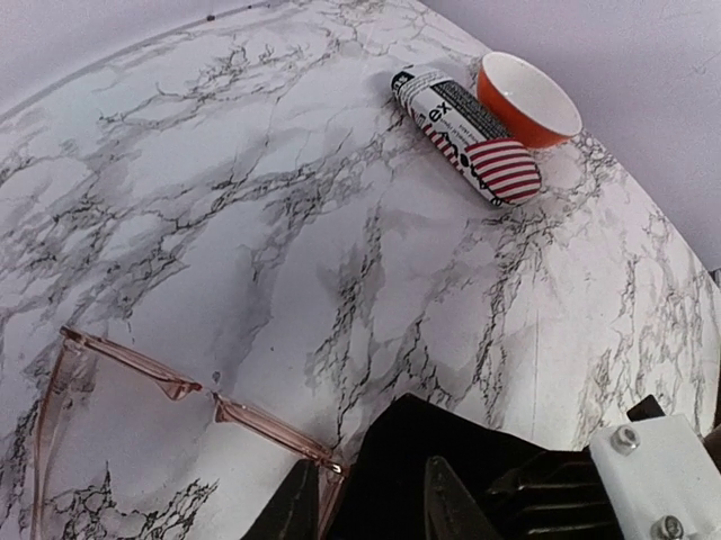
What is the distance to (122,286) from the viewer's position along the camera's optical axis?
185 millimetres

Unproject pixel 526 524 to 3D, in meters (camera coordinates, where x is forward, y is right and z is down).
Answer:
(0.058, 0.031, 0.048)

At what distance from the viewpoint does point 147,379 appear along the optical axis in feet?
0.557

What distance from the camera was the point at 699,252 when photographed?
1.511ft

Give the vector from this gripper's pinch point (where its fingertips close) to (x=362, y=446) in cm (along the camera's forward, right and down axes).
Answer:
(9.7, -0.4, 3.7)

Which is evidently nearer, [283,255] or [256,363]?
[256,363]

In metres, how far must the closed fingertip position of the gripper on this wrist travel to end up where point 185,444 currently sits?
0.120

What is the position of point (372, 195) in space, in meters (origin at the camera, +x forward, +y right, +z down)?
(0.264, 0.003, -0.058)

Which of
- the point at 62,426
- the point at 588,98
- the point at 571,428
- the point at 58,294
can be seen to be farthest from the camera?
the point at 588,98

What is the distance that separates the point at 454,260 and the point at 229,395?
0.171 meters

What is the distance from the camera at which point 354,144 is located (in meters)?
0.280

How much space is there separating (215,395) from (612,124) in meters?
0.592

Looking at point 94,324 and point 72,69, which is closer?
point 94,324

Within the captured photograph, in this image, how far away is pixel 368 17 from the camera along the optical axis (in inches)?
15.28

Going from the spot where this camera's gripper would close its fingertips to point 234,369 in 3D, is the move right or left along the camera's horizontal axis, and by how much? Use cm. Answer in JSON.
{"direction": "left", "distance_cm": 7.0}

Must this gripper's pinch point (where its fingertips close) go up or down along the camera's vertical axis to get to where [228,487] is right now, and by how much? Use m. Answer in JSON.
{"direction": "down", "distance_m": 0.051}

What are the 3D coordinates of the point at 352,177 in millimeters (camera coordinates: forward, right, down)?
(266, -11, -72)

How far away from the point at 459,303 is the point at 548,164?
0.707 feet

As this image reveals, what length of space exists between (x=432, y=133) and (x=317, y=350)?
20.0cm

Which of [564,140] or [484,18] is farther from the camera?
[484,18]

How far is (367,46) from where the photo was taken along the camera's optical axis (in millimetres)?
353

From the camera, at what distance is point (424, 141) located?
0.307 m

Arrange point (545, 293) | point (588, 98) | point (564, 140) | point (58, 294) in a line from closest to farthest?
point (58, 294) < point (545, 293) < point (564, 140) < point (588, 98)

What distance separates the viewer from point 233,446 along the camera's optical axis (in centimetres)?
17.1

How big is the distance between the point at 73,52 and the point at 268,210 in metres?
0.262

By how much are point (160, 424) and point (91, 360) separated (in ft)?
0.170

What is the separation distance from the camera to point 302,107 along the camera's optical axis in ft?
0.927
